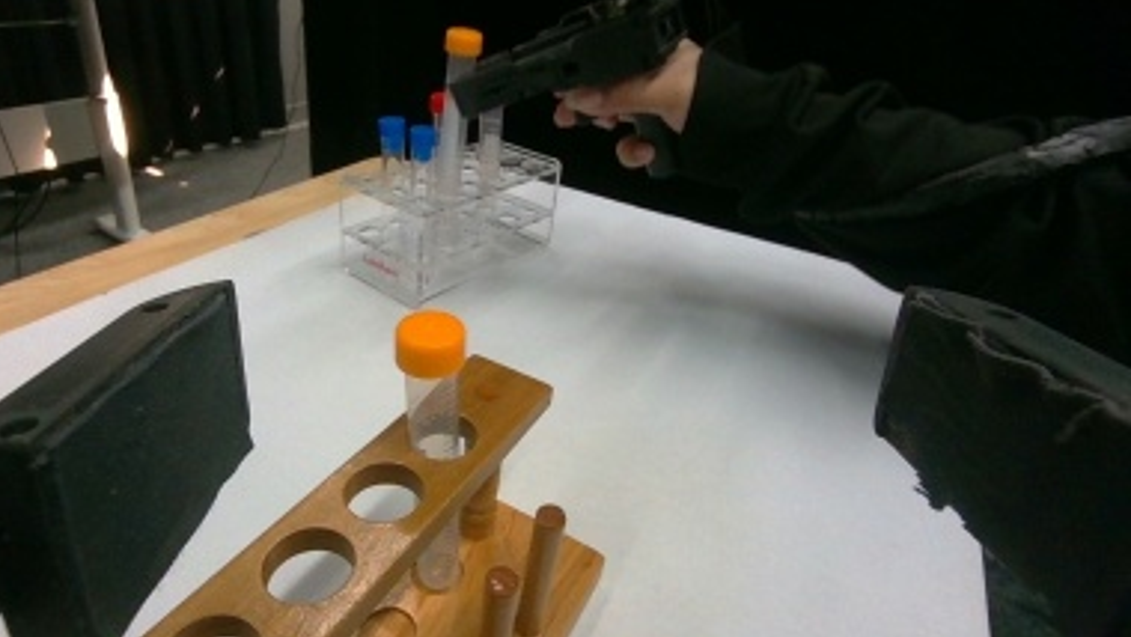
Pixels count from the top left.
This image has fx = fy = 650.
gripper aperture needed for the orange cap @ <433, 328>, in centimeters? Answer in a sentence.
I'd estimate 1.9 centimeters.
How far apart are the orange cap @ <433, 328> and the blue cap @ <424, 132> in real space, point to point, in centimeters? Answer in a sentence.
That's roughly 23.6 centimeters.
